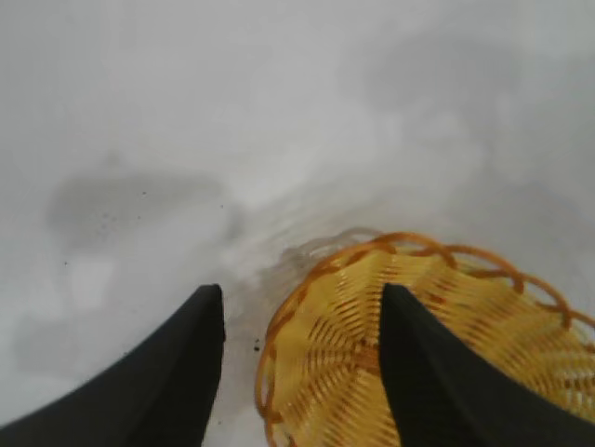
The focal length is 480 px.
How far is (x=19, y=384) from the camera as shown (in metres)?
0.219

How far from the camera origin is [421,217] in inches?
9.93

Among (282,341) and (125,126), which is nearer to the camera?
(282,341)

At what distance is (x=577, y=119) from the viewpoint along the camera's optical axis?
0.268 metres

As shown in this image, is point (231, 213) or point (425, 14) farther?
point (425, 14)

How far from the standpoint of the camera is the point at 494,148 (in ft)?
0.853

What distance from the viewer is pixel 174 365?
82 millimetres

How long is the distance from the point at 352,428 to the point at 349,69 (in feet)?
0.577

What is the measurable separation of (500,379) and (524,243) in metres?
0.193

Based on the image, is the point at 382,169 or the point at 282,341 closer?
the point at 282,341

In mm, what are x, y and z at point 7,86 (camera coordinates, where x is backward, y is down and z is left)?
(-227, -58, 138)

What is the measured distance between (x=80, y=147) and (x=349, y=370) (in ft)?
0.535

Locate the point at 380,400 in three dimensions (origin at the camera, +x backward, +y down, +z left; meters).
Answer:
(-0.221, 0.087, -0.035)

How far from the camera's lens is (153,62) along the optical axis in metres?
0.238

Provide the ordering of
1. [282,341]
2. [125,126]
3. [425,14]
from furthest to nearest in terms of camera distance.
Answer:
[425,14], [125,126], [282,341]

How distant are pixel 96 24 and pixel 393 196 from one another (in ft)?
0.557

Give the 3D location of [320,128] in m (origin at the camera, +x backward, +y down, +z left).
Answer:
(-0.248, -0.043, -0.009)

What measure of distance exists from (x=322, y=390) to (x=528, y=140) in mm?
171

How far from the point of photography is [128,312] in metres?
0.228

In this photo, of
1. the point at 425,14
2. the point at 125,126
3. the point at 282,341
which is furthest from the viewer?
the point at 425,14

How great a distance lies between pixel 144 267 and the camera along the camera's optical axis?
0.230 m

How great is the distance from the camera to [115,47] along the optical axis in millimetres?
235

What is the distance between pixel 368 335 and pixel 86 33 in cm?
19.6
